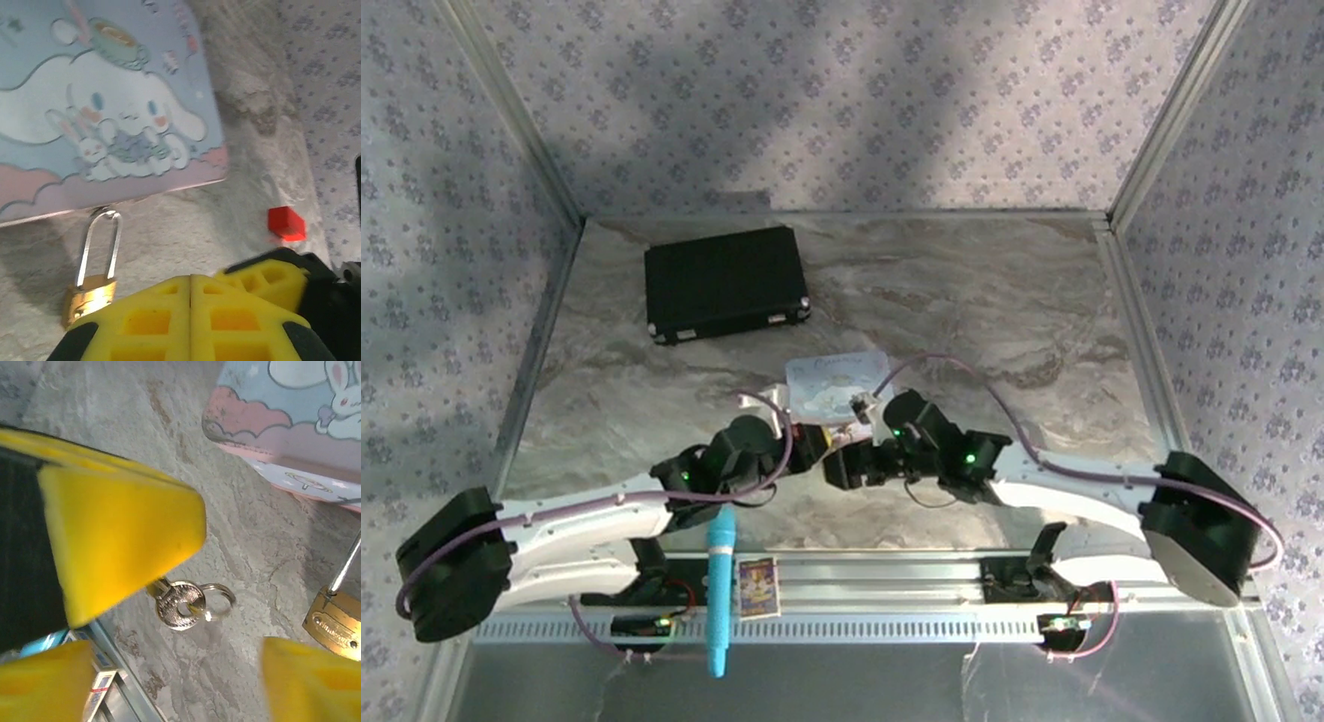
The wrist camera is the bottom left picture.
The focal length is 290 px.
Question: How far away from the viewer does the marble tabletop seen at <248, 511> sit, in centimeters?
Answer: 19.9 centimeters

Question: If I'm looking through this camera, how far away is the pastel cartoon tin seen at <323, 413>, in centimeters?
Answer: 10.4 centimeters

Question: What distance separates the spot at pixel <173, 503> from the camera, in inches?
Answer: 2.8 inches

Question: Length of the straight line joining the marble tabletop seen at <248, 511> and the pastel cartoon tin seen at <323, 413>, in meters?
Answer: 0.099 meters

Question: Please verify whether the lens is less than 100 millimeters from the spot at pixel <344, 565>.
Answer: no

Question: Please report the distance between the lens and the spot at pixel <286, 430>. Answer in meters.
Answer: 0.111 meters

